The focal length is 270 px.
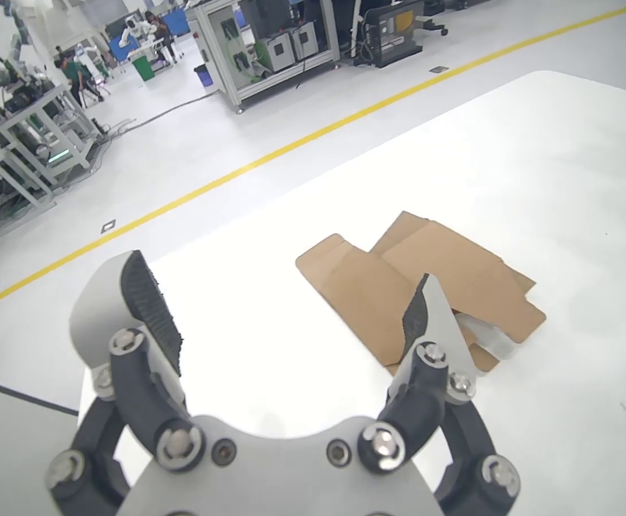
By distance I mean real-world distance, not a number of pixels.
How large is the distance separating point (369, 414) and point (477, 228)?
0.855 feet

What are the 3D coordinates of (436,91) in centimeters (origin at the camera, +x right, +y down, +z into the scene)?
(87.1, -117.1, 196.1)

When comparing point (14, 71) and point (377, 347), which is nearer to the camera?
point (377, 347)

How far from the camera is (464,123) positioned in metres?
0.498

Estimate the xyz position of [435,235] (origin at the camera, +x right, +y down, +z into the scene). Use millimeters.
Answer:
(128, -24, 296)

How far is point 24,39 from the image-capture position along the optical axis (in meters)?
2.530

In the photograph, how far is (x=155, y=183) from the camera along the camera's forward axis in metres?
2.185

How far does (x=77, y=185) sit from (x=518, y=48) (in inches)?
172.26

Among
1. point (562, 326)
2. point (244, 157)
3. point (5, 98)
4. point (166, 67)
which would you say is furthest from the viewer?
point (166, 67)

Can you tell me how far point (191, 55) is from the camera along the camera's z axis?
5.275m

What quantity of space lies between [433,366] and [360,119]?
216.1cm

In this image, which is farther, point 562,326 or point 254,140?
point 254,140

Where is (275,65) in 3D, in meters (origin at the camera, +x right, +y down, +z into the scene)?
(-0.350, -1.820, 2.504)

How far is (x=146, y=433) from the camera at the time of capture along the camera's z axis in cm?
6.0

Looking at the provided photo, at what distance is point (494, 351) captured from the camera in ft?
0.862

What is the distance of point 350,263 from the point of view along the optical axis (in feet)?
1.042

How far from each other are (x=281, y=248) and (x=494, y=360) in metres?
0.286

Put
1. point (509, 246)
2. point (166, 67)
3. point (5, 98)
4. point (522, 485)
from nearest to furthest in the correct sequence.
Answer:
point (522, 485) < point (509, 246) < point (5, 98) < point (166, 67)

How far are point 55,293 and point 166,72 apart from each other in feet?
18.233

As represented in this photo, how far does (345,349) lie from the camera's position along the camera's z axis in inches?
11.52

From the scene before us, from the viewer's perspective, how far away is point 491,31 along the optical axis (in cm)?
245.7

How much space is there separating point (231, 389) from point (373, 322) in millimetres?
172
